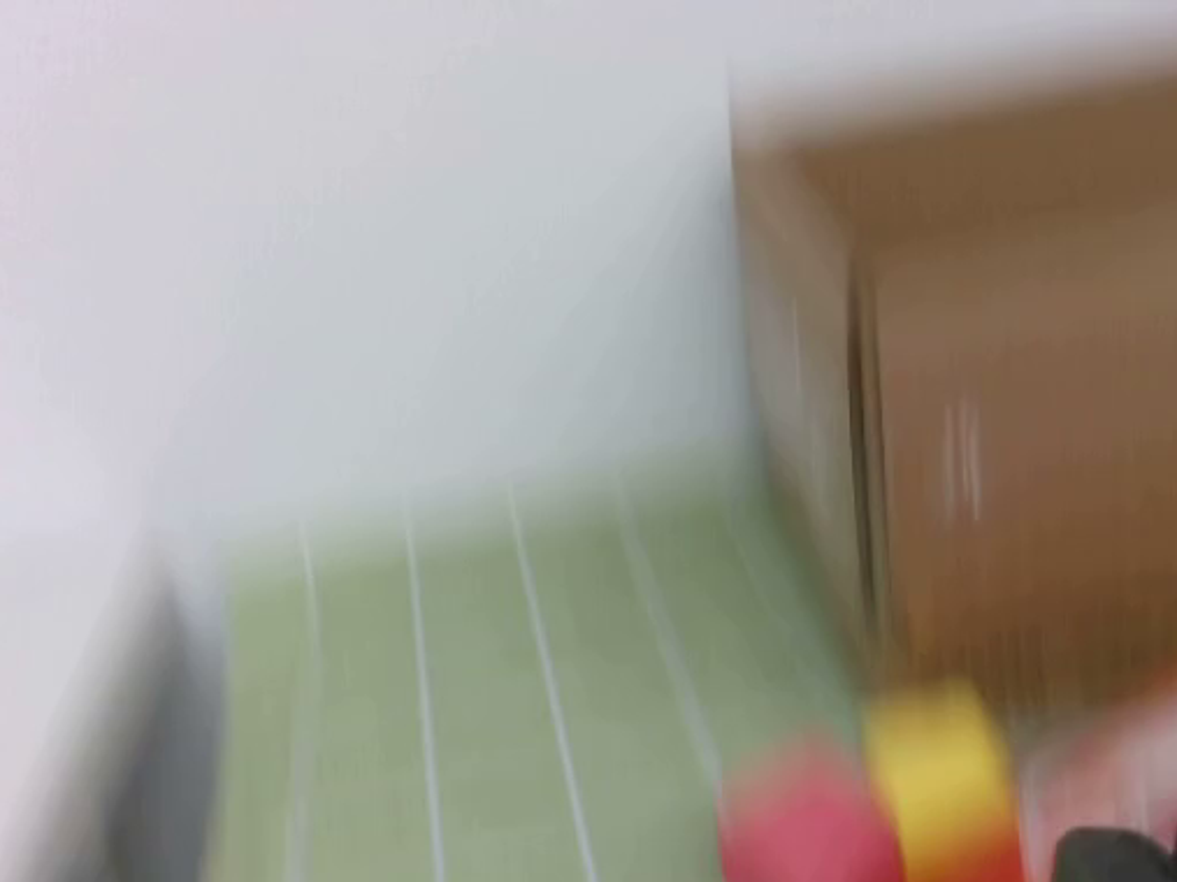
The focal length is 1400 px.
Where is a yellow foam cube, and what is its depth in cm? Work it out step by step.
Position in the image: (932, 743)
Edge pixels: (886, 804), (1009, 761)
Apparent size = sqrt((1009 - 886)**2 + (804 - 761)**2) = 130 px
Real size ~ 3.9 cm
Depth = focal length * real size / apparent size = 1400 * 3.9 / 130 = 42.0 cm
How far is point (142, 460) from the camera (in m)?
0.656
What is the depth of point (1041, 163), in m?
0.576
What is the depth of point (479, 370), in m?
0.644
